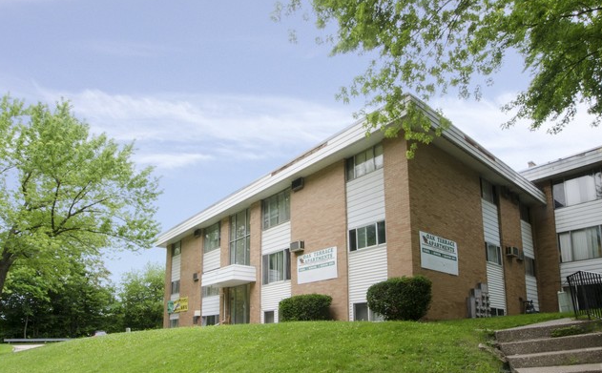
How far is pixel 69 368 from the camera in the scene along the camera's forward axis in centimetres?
1648

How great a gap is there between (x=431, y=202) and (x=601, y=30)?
911cm

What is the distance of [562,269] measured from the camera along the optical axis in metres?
27.4

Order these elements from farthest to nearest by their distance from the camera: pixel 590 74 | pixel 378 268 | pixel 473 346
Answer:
pixel 378 268, pixel 590 74, pixel 473 346

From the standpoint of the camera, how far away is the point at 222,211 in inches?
1154

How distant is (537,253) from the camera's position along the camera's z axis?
93.9 feet

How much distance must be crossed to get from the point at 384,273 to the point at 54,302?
43686 millimetres

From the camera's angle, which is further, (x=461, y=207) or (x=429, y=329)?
(x=461, y=207)

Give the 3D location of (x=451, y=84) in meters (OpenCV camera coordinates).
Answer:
(3.77, -2.55, 13.20)

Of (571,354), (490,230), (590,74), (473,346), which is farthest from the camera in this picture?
(490,230)

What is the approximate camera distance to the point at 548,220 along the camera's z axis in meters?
28.5

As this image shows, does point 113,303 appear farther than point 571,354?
Yes

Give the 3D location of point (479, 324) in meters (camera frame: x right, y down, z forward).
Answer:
(4.81, 3.73, 14.22)

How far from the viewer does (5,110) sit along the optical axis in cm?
2851

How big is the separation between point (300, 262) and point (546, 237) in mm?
14416

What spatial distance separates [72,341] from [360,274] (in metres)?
13.0

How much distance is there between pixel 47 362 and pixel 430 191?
15303 mm

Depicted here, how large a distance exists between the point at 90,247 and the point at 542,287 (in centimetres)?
2489

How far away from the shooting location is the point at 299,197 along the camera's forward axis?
943 inches

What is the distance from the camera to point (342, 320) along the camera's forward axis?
65.5 feet

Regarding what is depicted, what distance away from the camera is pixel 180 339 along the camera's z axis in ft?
54.3

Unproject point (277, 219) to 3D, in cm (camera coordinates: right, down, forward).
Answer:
(-116, 162, 2561)

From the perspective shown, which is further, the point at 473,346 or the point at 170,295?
the point at 170,295
